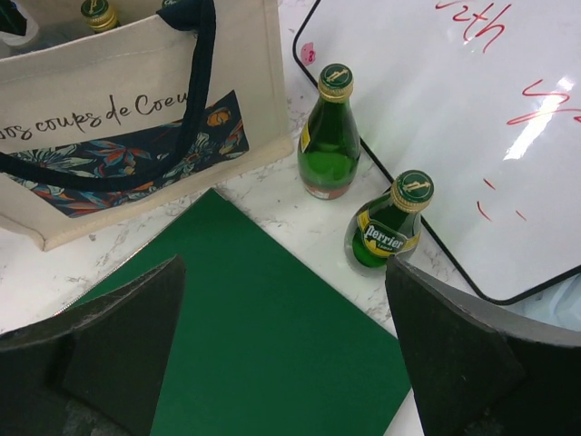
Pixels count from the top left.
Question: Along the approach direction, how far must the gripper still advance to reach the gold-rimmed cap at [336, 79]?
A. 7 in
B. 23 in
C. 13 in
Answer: A.

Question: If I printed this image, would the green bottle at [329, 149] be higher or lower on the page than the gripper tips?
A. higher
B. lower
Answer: A.

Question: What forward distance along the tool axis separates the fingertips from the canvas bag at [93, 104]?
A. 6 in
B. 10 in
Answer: A.

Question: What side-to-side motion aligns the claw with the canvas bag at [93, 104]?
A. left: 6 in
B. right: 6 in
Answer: A.

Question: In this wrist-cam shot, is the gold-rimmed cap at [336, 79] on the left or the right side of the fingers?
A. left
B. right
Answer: B.

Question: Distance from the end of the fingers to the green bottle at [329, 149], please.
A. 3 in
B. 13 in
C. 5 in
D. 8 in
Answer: D.

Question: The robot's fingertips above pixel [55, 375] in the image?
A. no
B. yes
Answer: B.

